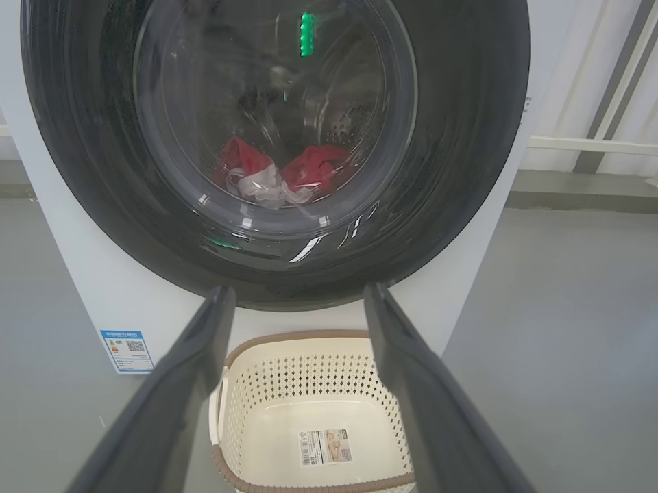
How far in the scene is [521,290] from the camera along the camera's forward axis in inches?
37.85

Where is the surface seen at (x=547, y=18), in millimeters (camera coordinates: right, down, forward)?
(213, -223, 343)

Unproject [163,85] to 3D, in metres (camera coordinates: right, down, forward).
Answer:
(-0.182, -0.178, 0.359)

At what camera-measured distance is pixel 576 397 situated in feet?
2.230

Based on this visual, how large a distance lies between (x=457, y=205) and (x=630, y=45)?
1.278 meters

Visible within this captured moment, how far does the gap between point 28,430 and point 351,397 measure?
52.0 cm

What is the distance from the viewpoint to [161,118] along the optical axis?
0.373 meters

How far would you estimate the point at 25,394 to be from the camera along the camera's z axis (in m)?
0.484

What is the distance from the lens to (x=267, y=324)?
528 millimetres

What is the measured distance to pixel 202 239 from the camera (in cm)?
42.8

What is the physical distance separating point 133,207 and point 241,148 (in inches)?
6.20

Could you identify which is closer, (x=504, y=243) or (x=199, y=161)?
(x=199, y=161)

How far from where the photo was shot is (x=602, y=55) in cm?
118.5

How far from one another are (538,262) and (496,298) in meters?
0.300

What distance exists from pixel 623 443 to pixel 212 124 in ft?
2.869

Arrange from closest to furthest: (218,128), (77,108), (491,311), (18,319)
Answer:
(77,108) → (218,128) → (18,319) → (491,311)

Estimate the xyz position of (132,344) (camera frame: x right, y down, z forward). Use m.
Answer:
(-0.311, 0.156, 0.497)

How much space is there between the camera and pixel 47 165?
0.347 metres

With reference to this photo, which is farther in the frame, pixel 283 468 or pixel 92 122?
pixel 283 468

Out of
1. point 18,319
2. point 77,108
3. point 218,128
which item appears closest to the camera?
point 77,108

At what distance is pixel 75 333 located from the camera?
59.7cm

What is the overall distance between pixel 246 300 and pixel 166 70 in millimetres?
284
